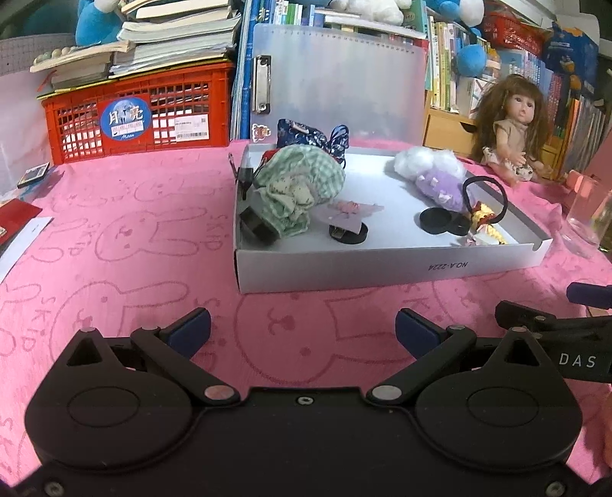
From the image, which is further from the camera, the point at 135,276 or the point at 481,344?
the point at 135,276

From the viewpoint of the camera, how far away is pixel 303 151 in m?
0.25

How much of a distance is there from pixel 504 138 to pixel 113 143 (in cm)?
74.7

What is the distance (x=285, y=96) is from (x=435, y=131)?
0.31m

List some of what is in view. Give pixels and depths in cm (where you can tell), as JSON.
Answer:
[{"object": "yellow-red knit", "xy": [484, 209]}, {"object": "shallow white box lid", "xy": [383, 266], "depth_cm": 18.4}, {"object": "green checked scrunchie", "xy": [302, 184], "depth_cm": 23.0}, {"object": "red crate", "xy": [134, 115], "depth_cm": 39.5}]

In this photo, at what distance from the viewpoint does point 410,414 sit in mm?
50

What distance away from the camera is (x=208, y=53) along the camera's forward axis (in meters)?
0.35

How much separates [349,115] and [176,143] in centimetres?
30.8

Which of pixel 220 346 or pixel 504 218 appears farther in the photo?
pixel 504 218

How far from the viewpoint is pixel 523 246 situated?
20.0 cm

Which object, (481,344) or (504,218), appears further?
(504,218)

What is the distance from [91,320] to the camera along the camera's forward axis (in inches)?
5.72

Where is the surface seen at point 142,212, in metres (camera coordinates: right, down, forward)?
(-0.166, -0.029, 0.258)

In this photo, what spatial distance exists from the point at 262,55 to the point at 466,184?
350mm

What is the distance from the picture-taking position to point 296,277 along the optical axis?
179mm

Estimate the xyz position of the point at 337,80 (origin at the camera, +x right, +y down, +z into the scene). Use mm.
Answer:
(58, -278, 436)

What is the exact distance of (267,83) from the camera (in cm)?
40.3

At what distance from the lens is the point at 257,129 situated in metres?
0.43
